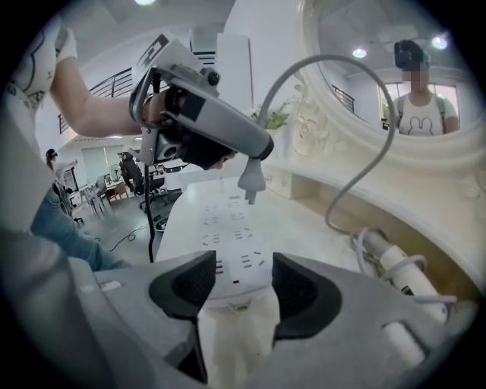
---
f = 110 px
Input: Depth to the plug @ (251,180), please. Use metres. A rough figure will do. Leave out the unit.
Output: 0.12
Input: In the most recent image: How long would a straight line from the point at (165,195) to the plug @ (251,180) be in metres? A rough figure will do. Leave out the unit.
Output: 2.86
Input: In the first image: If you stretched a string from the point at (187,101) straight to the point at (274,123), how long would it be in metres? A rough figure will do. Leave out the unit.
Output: 0.41
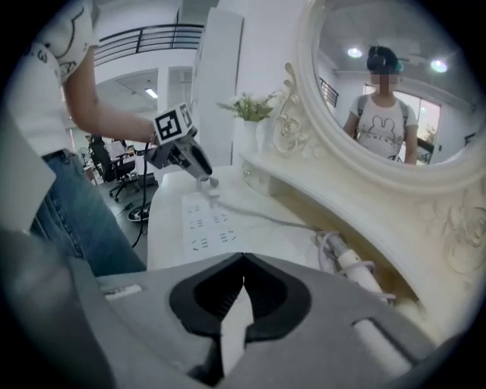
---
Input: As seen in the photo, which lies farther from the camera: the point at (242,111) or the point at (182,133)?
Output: point at (242,111)
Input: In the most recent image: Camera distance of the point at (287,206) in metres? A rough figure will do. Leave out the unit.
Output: 0.30
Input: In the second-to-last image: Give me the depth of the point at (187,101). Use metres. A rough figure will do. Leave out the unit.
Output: 0.09
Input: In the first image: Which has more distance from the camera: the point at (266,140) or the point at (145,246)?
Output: point at (145,246)
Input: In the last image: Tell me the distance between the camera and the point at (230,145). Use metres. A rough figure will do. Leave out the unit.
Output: 0.86
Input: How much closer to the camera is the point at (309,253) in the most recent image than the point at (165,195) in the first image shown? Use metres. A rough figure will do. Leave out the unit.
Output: 2.14
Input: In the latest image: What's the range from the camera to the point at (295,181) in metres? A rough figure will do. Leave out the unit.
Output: 0.22
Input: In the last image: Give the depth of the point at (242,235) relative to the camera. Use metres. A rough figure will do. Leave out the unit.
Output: 0.21
